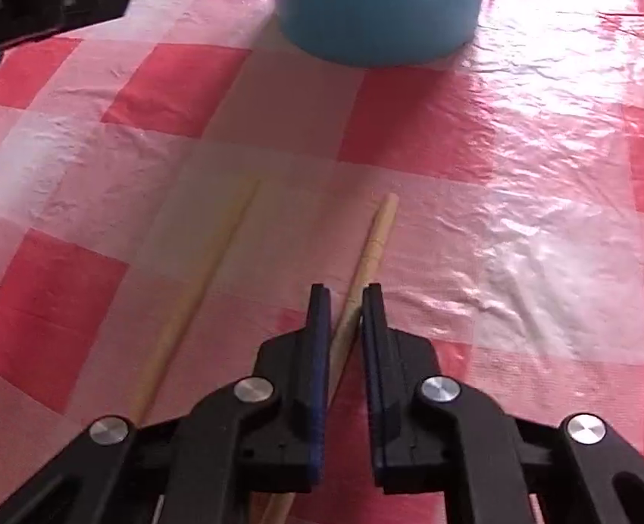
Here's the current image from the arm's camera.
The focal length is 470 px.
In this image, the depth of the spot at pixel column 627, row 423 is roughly 10.5 centimeters.
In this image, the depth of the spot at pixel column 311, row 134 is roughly 16.7 centimeters.
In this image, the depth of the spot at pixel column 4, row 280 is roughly 14.8 centimeters.
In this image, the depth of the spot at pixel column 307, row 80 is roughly 18.2 centimeters.
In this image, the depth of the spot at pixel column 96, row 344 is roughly 13.5 centimeters.
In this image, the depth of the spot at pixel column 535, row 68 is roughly 17.4 centimeters.
